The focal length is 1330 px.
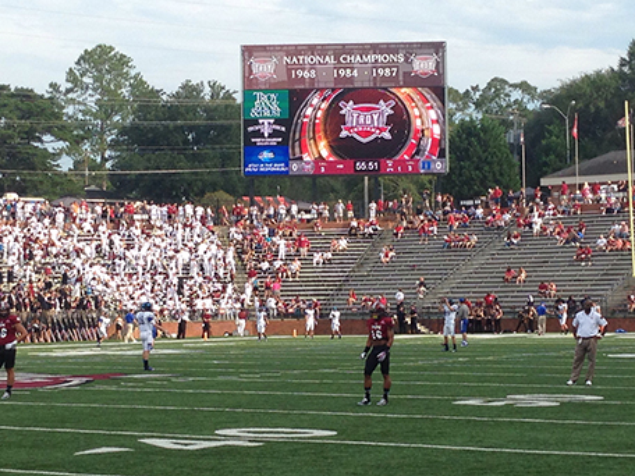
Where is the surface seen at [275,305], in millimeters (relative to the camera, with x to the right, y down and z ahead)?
(-1665, 2649, 52058)

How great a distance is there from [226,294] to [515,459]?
4028 centimetres

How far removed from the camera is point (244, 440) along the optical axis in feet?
45.3

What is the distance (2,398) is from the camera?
64.8 ft

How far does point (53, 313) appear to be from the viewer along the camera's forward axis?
44.2m

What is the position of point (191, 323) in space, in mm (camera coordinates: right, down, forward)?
(-4714, 3203, 49618)

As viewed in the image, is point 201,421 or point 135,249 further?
point 135,249

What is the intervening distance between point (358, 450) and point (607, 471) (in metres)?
2.70

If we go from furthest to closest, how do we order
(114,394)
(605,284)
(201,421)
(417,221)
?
(417,221) → (605,284) → (114,394) → (201,421)

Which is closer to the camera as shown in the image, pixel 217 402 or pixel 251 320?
pixel 217 402

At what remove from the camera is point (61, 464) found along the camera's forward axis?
12.1 meters

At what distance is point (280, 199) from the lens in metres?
61.7

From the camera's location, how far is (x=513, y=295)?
49.7 m

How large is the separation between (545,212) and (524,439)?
4339cm

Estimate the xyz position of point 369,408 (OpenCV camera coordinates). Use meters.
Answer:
(0.69, 2.25, 17.45)

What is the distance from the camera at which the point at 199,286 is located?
51666mm

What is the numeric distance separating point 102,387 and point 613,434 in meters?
10.4

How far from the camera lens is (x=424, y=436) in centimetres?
1411

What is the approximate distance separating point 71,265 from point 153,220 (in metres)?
7.32

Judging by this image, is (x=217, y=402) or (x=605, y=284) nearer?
(x=217, y=402)

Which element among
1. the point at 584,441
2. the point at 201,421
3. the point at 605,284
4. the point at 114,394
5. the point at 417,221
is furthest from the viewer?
the point at 417,221

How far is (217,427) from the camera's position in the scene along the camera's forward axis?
1523cm

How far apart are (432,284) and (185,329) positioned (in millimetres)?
10479
